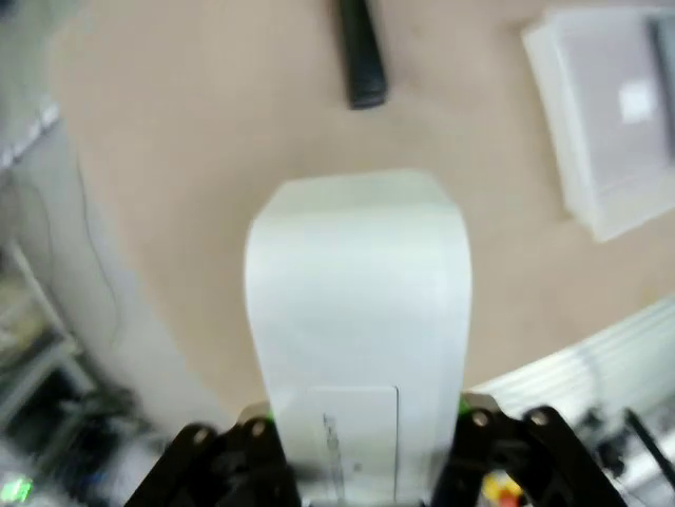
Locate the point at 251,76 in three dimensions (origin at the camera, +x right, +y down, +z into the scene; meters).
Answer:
(-0.079, -0.169, 0.321)

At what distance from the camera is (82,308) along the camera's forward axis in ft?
4.845

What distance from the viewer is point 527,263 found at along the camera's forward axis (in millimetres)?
386

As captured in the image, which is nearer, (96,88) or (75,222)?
(96,88)

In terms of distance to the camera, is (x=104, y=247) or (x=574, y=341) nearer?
(x=574, y=341)

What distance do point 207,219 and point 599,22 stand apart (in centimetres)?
47.2

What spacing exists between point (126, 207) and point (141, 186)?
32 millimetres

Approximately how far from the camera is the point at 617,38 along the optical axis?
0.285 m

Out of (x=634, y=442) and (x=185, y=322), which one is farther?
(x=634, y=442)

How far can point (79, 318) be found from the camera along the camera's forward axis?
1.497 metres

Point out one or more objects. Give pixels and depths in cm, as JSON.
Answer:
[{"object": "box", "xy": [359, 306], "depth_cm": 8.4}]

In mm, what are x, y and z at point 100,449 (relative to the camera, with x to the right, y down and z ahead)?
(-1139, 913, 1433)

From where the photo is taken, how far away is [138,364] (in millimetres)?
1575

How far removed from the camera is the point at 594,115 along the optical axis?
0.321 m

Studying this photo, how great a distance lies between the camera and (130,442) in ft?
5.271

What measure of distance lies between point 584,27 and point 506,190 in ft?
0.672

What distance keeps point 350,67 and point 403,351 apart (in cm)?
25.1

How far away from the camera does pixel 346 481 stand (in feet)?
0.348
